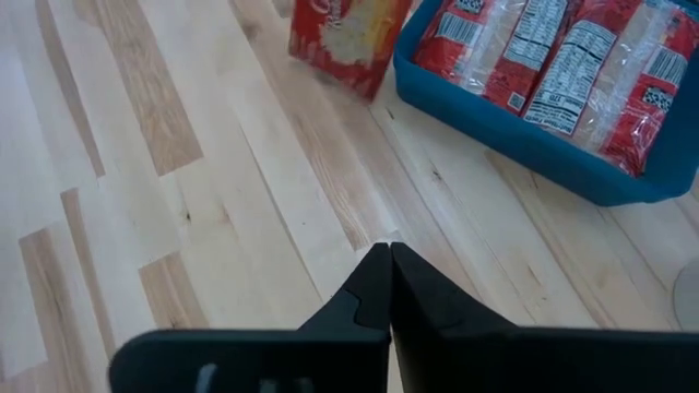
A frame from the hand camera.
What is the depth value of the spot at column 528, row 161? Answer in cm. Approximately 32.7cm.
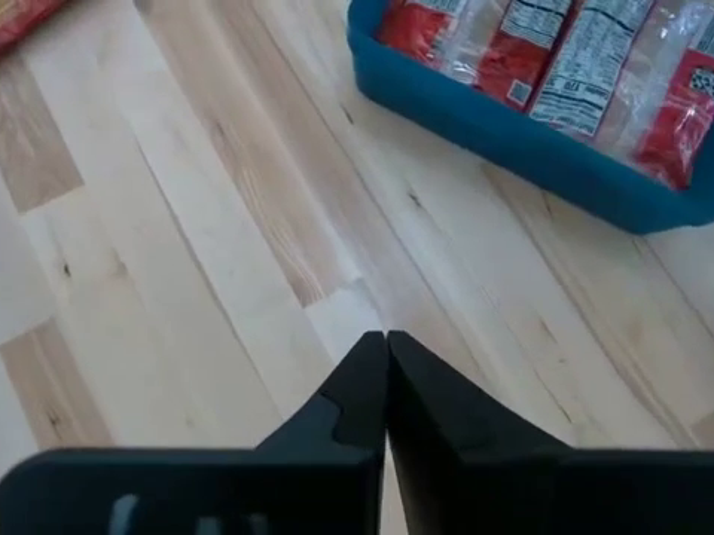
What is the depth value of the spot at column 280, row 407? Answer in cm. Approximately 29.1cm.
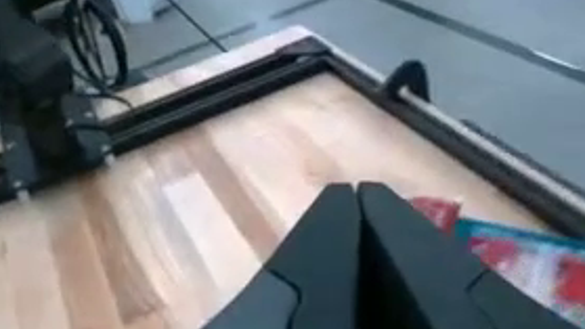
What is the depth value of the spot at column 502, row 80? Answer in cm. Approximately 267.2cm.
